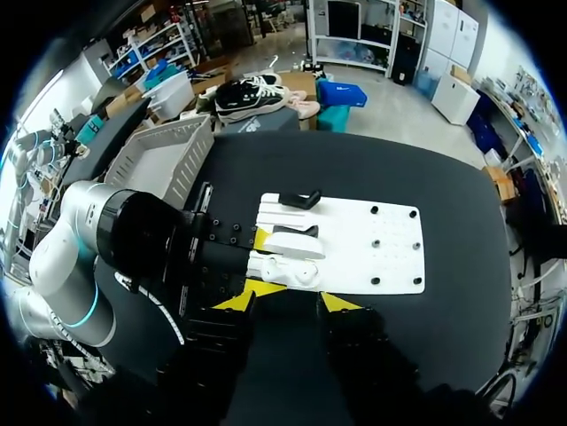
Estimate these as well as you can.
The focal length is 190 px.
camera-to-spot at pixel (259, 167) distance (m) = 0.374
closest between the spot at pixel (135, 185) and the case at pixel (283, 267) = case at pixel (283, 267)
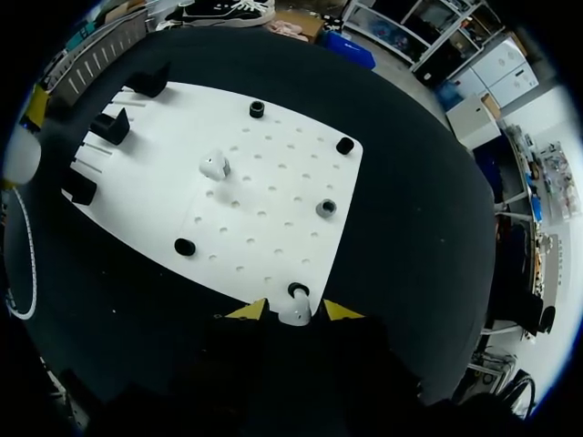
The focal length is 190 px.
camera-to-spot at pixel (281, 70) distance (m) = 0.166
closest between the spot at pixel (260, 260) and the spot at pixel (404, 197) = spot at pixel (260, 260)
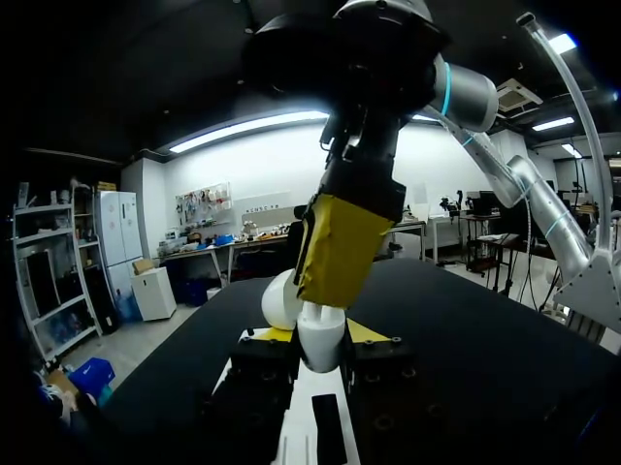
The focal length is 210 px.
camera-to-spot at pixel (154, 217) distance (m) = 2.639
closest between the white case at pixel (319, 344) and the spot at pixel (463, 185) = white case at pixel (319, 344)
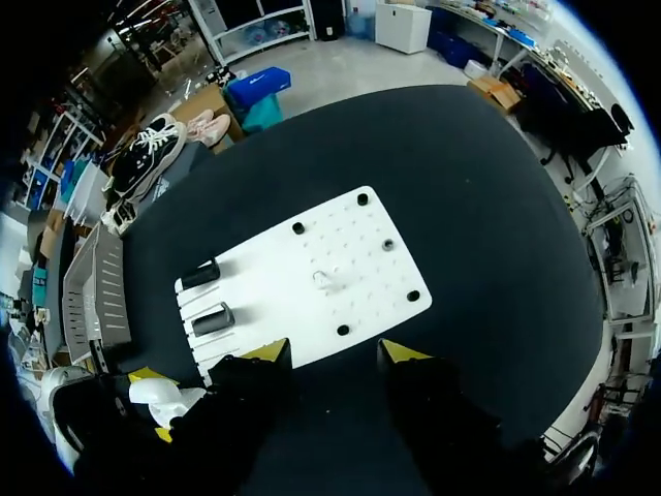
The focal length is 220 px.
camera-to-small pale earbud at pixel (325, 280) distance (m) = 0.230
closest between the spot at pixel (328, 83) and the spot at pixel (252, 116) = spot at pixel (252, 116)
